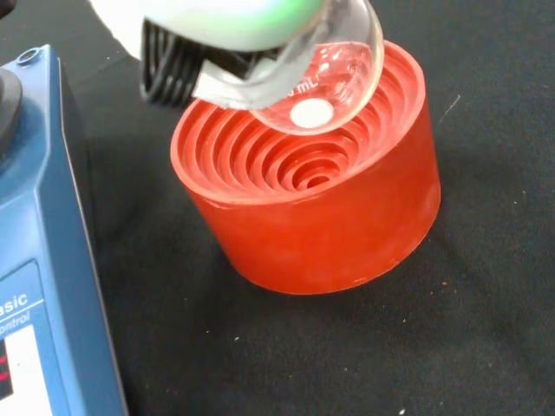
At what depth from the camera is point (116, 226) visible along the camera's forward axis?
10.04 inches

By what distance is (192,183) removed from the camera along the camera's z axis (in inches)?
7.00

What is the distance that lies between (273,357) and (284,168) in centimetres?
7.8

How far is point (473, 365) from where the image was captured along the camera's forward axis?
156 mm

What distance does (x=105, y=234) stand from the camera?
253 millimetres

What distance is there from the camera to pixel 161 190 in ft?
0.865

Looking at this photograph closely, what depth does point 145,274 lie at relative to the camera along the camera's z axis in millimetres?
226

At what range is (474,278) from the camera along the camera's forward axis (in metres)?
0.176

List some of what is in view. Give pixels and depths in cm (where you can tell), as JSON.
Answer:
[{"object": "red stand", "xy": [303, 203], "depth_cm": 15.8}, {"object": "round-bottom flask", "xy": [325, 82]}]

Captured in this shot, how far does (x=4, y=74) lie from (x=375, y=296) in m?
0.189

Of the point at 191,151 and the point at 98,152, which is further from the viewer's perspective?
the point at 98,152

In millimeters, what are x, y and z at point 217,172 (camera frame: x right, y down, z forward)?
(-23, -14, 196)

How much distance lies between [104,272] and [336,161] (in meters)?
0.112

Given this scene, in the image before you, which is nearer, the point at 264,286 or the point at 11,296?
the point at 11,296

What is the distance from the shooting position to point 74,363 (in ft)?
0.474

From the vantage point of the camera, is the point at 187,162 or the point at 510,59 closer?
the point at 187,162

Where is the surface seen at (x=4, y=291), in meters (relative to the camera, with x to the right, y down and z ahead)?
(-0.081, 0.025, 0.159)

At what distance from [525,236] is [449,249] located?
0.025m
